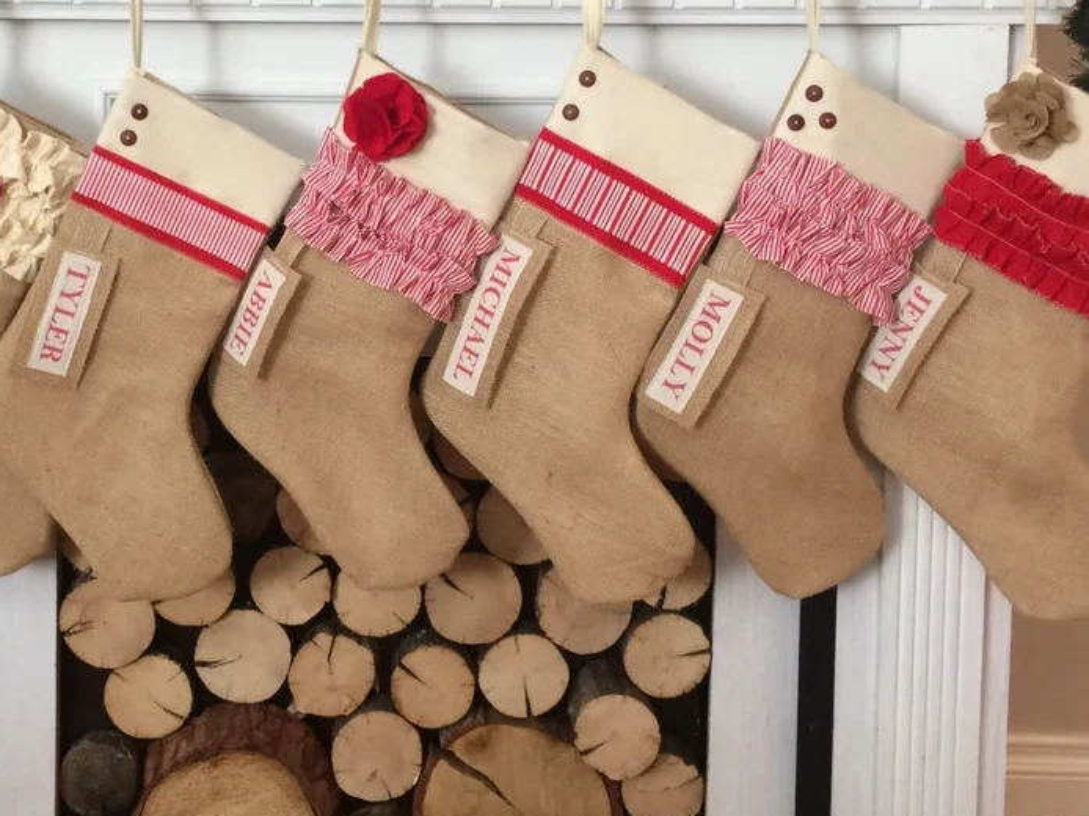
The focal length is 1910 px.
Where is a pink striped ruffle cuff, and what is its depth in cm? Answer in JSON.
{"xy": [388, 228], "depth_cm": 159.1}
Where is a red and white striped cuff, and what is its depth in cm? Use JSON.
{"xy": [615, 207], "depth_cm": 159.5}
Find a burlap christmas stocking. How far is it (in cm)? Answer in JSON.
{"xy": [589, 317], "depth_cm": 160.3}
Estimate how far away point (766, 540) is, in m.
1.647
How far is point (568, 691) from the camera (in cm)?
177.4
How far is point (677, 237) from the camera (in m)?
1.596
